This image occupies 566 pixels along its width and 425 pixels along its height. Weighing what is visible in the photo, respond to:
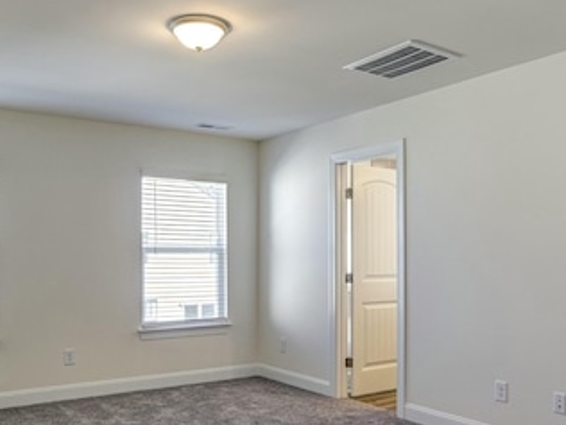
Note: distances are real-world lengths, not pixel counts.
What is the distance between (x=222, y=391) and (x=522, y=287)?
2.80 metres

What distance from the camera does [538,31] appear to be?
331cm

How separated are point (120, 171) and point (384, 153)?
232 centimetres

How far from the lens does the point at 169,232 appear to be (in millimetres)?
5705

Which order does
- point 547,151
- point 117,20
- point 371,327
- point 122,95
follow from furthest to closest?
point 371,327
point 122,95
point 547,151
point 117,20

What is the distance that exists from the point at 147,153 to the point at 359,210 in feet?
6.52

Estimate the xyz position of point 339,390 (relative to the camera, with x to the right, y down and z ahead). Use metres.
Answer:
(0.48, 1.53, 5.21)

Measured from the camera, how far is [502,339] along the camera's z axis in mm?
3874

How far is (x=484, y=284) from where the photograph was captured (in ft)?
13.2

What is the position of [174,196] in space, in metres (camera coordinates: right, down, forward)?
(-1.02, -0.14, 5.78)

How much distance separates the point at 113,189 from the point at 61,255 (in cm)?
73

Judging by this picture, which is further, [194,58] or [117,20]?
[194,58]

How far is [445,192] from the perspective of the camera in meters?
4.33

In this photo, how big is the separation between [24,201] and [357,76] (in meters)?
2.87

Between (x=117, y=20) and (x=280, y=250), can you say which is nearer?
(x=117, y=20)

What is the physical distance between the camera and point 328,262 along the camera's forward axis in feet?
17.5

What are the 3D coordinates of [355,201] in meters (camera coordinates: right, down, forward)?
(0.63, -0.09, 5.39)

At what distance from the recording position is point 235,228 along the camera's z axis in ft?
20.1

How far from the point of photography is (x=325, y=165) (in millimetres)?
5425

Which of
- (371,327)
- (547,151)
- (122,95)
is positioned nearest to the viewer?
(547,151)

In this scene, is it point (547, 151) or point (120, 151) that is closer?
point (547, 151)

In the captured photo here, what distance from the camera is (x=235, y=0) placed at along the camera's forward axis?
9.50 ft

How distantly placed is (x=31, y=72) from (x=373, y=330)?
11.3ft
